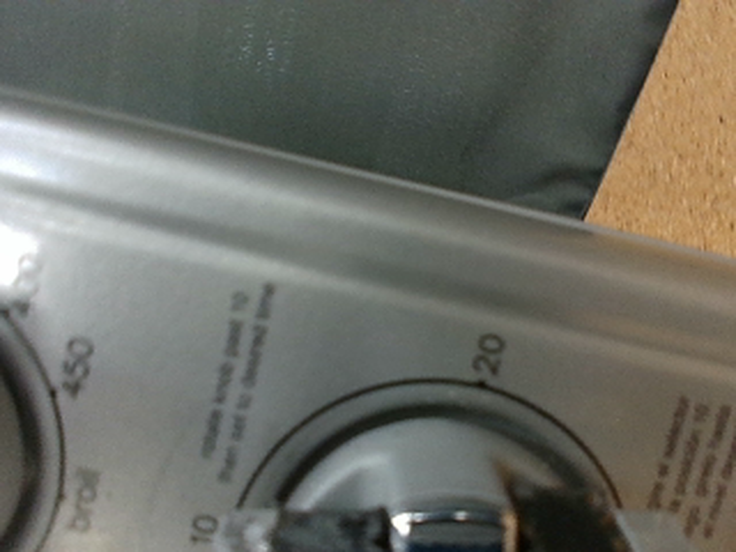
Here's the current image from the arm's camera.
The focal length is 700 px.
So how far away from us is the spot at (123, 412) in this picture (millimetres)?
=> 72
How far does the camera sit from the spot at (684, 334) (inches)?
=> 2.9
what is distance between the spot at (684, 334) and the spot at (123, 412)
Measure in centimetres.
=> 5.8
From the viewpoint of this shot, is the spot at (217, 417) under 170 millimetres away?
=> yes
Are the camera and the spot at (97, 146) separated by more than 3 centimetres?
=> yes
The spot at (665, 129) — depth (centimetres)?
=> 28.1
